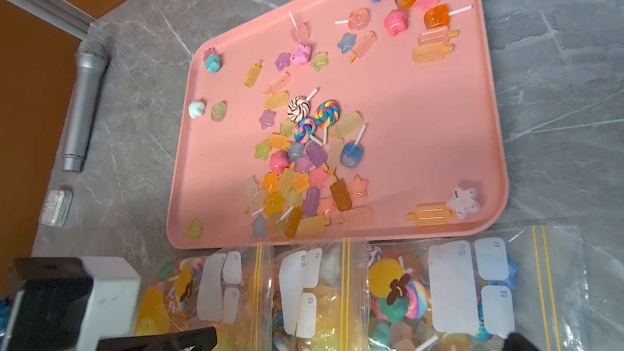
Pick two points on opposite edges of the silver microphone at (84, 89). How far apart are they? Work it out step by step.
Real span ≈ 22.9 cm
Opposite edges: (65, 170), (96, 40)
Span in the image = √((96 - 65)² + (170 - 40)²) = 134 px
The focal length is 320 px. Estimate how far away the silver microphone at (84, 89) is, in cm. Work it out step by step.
Depth = focal length × real span / span in the image = 320 × 22.9 / 134 = 54.7 cm
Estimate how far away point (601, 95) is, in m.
0.23
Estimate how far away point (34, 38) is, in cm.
67.1
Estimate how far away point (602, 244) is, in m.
0.21
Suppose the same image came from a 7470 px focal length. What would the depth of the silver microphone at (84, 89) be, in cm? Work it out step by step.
Depth = focal length × real span / span in the image = 7470 × 22.9 / 134 = 1276.6 cm
